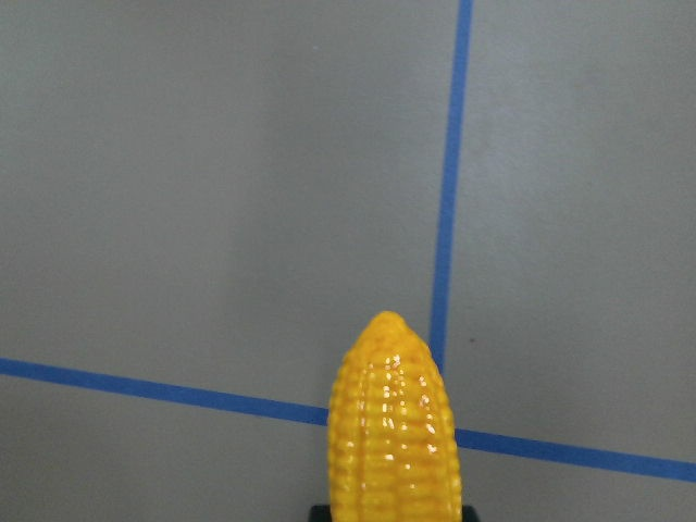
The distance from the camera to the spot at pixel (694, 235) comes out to 31.4 cm.
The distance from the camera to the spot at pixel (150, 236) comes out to 34.5 cm.
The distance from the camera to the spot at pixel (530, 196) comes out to 32.9 cm.
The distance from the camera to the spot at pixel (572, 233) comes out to 32.1 cm.
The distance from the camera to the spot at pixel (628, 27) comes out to 35.7 cm.
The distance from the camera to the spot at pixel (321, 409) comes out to 30.6 cm.
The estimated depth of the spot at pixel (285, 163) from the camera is 35.0 cm.
